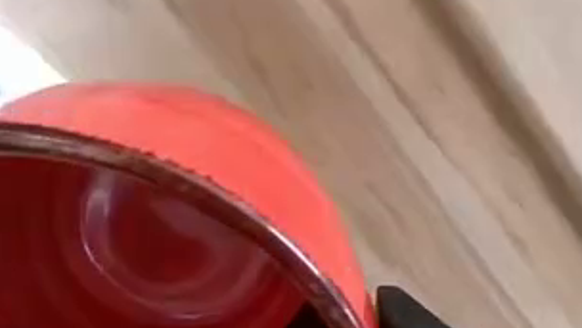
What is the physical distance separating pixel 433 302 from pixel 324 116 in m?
0.086

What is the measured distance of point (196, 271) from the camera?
0.452ft

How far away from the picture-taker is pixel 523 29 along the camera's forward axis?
0.189 m

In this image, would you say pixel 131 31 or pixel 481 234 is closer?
pixel 131 31

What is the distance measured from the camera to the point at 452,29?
0.758ft

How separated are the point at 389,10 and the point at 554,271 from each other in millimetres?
125

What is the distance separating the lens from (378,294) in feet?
0.338

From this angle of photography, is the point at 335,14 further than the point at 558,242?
No

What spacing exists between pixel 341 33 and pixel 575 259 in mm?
134

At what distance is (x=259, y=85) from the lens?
0.220 m

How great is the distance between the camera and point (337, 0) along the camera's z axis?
22.2 centimetres

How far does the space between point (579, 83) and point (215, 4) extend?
4.73 inches

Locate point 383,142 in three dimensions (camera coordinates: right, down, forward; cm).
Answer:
(3.4, -0.7, 23.1)

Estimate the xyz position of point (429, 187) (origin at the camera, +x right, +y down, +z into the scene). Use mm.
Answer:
(53, 9, 237)

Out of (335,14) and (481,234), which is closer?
(335,14)

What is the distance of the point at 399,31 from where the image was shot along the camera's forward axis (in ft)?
0.746

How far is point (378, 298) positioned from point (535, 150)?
167 mm

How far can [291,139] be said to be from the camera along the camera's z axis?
225mm

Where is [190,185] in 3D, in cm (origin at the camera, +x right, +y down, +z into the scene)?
(-1.1, 0.2, 6.9)

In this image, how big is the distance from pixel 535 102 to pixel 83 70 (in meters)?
0.145

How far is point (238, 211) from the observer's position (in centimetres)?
6.9
